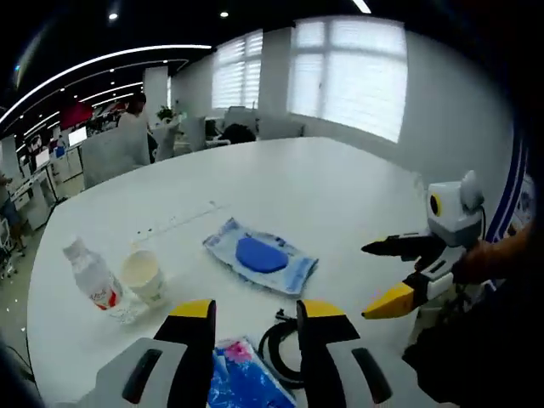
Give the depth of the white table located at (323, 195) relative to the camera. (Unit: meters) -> 0.57
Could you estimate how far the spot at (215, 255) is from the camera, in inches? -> 14
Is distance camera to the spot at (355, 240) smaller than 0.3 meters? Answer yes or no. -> No.
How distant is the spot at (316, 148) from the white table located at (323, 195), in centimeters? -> 59
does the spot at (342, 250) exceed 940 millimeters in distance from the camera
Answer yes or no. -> No.
